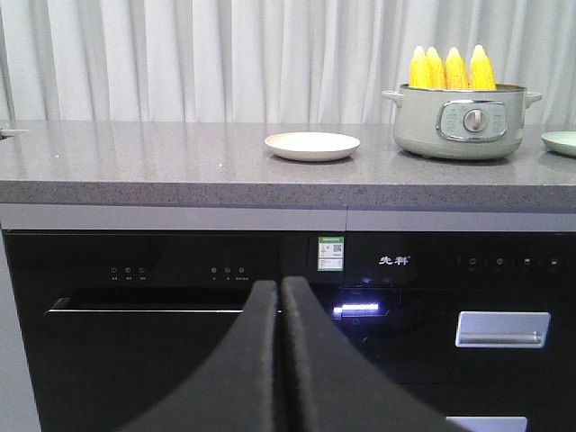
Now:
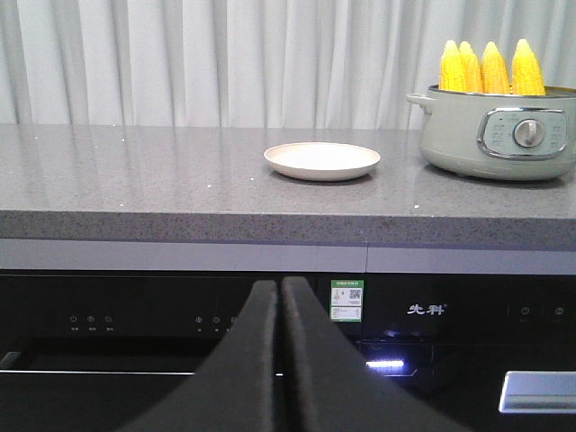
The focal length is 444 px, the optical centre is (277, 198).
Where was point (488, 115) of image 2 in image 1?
[443, 106]
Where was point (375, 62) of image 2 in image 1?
[361, 65]
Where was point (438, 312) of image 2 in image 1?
[403, 263]
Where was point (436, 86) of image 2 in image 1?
[407, 85]
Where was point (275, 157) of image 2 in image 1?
[274, 143]
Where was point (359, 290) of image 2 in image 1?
[340, 245]
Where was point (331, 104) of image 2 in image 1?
[323, 102]
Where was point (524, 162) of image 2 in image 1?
[473, 144]
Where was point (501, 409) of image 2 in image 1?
[457, 344]
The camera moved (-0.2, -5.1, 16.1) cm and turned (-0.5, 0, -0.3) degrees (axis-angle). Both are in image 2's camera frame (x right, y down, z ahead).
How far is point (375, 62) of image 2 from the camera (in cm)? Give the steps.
Match in image 1: (361, 65)
Lens distortion: small
With the camera's turn undone = (361, 65) rotated by (0.5, 0, 0.3) degrees = (362, 61)
Parallax in x = 362 − 375 = -13 px
Pixels from centre = 362 − 277 = 85 px
Depth = (focal length × move right − pixels from centre × move ahead) / parallax = (444 × (-0.2) − 85 × 16.1) / (-13) = (-88.8 − 1368.5) / (-13) = -1457.3 / (-13) = 112.1 cm
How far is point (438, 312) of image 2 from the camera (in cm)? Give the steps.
Match in image 1: (403, 263)
Lens distortion: small
With the camera's turn undone = (403, 263) rotated by (0.5, 0, 0.3) degrees = (403, 260)
Parallax in y = 260 − 312 = -52 px
Pixels from centre = 260 − 198 = 62 px
Depth = (focal length × move down − pixels from centre × move ahead) / parallax = (444 × (-5.1) − 62 × 16.1) / (-52) = (-2264.4 − 998.2) / (-52) = -3262.6 / (-52) = 62.7 cm
